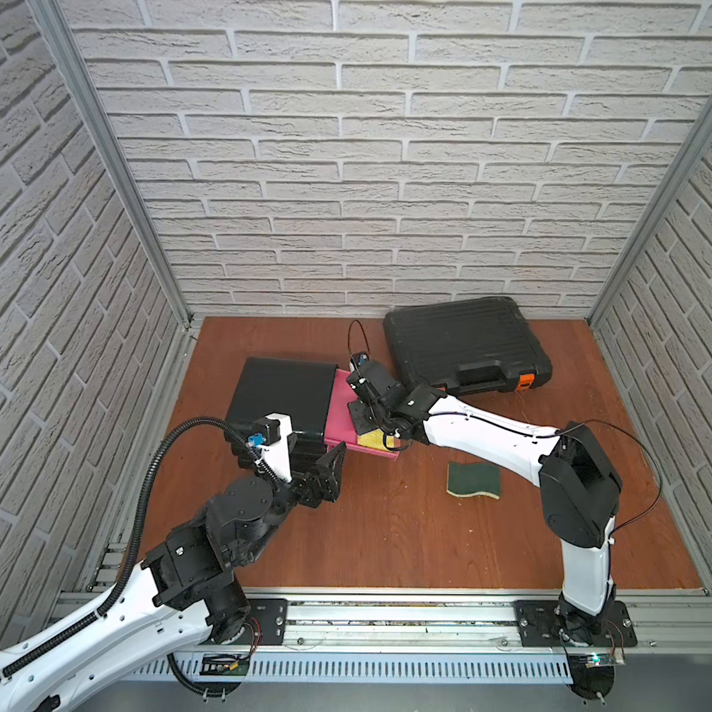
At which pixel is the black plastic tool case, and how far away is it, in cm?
(476, 345), 107.6 cm
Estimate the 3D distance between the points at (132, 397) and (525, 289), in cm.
105.7
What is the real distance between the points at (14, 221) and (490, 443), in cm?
77.8
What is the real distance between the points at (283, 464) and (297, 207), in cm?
65.7
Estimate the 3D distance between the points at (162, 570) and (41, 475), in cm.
38.7
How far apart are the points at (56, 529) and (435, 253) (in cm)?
99.8
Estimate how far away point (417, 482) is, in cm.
93.0
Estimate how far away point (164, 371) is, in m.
1.163
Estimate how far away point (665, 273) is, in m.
0.984
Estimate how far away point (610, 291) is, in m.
1.162
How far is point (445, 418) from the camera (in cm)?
60.3
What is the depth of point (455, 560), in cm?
82.9
